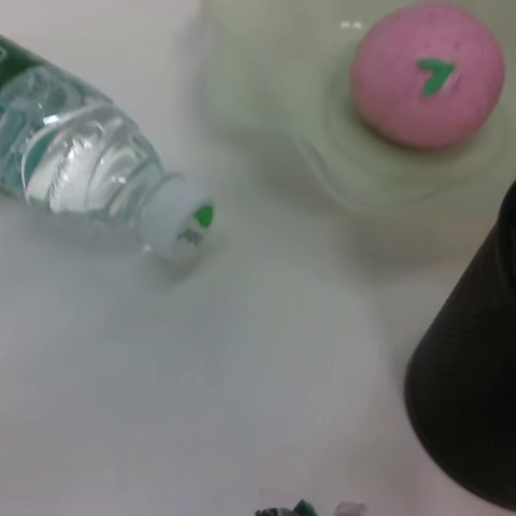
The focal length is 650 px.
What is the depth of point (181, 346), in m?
0.27
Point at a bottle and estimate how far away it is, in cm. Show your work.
Location: (44, 133)
Edge pixels: (11, 192), (77, 78)
Size in pixels = sqrt((77 - 11)^2 + (192 - 78)^2) = 132 px
True size ≈ 5.7 cm
Distance = focal length * true size / size in pixels = 650 * 5.7 / 132 = 28.1 cm
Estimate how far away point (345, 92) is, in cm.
34.2
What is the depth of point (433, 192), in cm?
30.7
